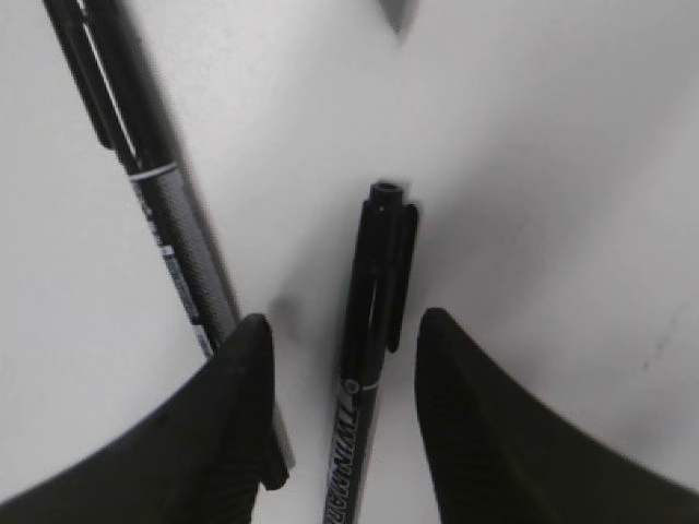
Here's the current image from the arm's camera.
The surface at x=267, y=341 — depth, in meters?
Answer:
0.110 meters.
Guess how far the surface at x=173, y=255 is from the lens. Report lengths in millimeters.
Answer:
118 millimeters.
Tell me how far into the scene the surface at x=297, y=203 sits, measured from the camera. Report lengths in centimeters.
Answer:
12.3 centimeters.
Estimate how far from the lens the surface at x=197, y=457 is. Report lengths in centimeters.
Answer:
6.8 centimeters.
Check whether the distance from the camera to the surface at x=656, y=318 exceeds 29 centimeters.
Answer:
No.
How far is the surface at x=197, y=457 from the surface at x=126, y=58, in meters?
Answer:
0.077 meters.
